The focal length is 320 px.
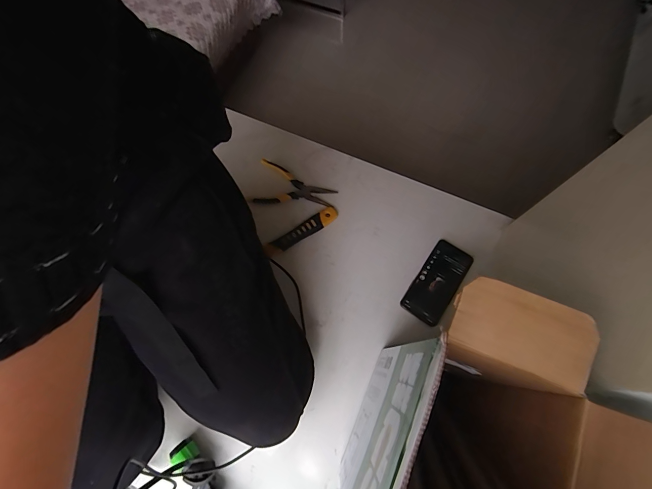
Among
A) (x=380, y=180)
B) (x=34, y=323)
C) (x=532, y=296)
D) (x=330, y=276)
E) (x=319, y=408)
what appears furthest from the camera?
(x=380, y=180)

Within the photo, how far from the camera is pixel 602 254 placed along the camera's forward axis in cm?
57.0

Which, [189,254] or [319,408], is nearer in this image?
[189,254]

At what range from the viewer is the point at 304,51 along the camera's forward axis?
6.540ft

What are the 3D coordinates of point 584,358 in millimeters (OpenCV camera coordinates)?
(204, 90, 256)

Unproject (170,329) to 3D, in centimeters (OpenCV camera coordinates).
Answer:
(-17.5, 9.5, 36.5)

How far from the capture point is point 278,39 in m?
2.016

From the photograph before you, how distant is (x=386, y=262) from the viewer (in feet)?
2.164

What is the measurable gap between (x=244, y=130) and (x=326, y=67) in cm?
152.2

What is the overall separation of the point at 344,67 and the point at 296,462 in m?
2.058

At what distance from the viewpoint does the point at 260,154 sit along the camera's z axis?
0.727m

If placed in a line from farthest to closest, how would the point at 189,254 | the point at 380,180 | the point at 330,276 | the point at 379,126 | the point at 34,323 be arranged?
the point at 379,126, the point at 380,180, the point at 330,276, the point at 189,254, the point at 34,323

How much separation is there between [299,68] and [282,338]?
2.041 metres

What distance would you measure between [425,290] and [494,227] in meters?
0.210

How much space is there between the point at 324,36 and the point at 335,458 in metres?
2.080

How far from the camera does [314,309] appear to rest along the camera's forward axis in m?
0.627

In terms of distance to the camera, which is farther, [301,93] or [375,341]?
[301,93]

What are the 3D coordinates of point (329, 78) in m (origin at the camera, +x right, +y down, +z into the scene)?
(0.024, -1.030, 2.016)

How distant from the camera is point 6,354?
8.7 cm

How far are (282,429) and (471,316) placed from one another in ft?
1.092

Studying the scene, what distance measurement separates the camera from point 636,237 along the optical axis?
0.523 m

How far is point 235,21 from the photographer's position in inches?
52.74
